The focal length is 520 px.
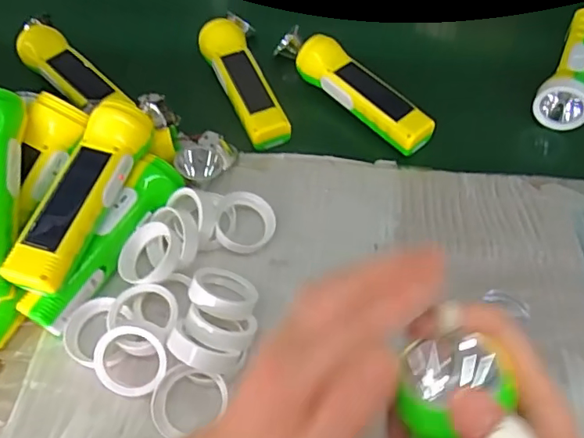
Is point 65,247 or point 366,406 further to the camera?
point 65,247

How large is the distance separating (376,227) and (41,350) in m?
0.285

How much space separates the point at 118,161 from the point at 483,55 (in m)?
0.486

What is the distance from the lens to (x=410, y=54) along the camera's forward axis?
0.698 m

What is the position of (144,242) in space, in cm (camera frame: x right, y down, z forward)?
(-12.3, 2.0, 44.1)

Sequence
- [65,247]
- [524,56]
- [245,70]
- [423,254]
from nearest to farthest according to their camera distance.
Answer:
[65,247] < [423,254] < [245,70] < [524,56]

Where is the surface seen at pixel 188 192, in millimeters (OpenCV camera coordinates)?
(-85, -22, 435)

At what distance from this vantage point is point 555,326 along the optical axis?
1.314 ft

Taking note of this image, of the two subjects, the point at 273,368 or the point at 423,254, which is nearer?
the point at 273,368

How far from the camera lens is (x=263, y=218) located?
454mm

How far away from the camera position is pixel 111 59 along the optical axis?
0.812 meters

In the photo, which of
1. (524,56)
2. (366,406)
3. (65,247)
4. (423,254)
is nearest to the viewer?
(366,406)

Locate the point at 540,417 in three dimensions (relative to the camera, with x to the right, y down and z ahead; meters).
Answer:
(0.109, 0.087, 0.224)

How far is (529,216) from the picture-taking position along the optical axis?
445 mm

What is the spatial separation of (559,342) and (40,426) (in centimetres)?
39.1

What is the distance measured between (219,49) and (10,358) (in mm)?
338

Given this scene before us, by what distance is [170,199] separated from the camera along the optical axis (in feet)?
1.455

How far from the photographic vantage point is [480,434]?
19.9 centimetres

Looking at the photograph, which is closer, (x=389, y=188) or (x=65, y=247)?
(x=65, y=247)

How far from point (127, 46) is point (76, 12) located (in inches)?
3.34

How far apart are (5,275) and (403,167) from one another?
33.8 centimetres

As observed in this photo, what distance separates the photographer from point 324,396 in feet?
0.721

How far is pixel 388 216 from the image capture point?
452 mm
